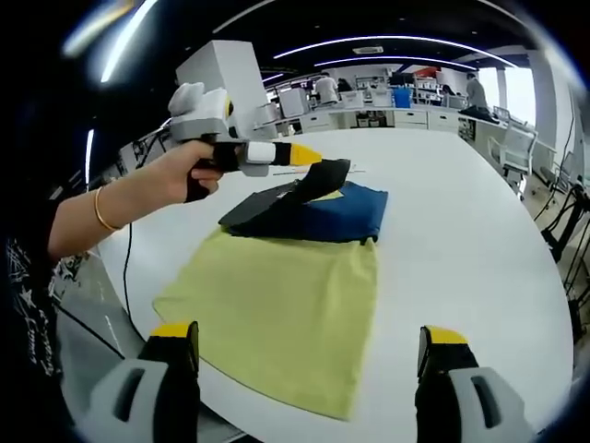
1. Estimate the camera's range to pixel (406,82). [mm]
3670 mm
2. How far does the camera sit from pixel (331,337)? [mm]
191 mm
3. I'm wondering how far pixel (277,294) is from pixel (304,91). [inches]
104.2 in
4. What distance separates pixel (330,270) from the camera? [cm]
26.2 cm
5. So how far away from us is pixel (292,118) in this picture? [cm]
216.1 cm
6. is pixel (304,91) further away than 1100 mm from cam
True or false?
true
